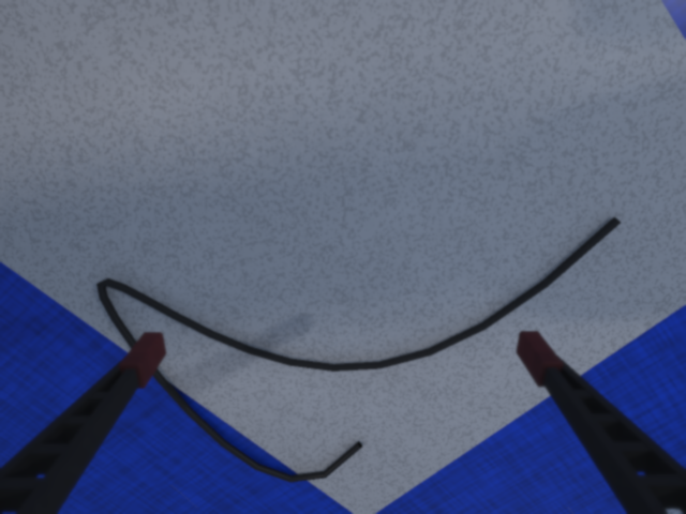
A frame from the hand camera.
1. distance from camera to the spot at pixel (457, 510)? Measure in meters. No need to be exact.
Looks like 0.26m.
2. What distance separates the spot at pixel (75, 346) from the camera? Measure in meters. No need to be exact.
It's roughly 0.22m from the lens.
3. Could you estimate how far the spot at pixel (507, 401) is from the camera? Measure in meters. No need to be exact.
About 0.23m from the camera.
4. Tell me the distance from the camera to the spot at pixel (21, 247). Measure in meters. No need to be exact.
Roughly 0.20m.
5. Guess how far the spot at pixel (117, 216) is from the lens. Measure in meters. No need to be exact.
The depth is 0.19m.
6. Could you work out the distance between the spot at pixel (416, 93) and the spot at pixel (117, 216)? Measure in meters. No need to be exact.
roughly 0.14m
